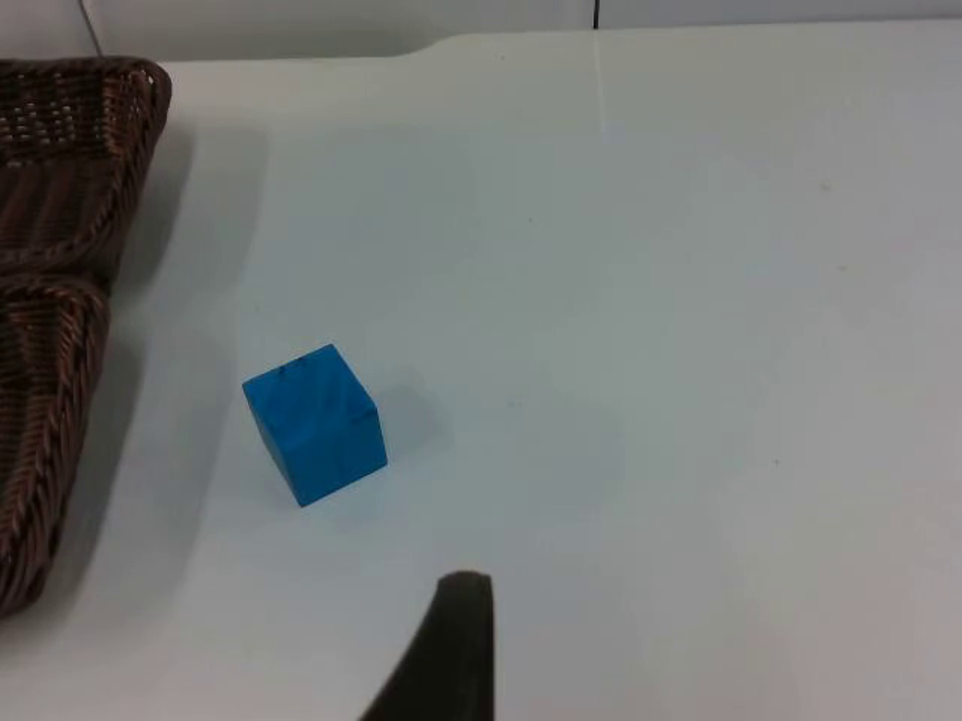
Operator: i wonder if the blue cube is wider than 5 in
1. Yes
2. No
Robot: 2. No
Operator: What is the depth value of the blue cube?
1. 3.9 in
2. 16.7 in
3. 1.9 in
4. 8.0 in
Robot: 2. 16.7 in
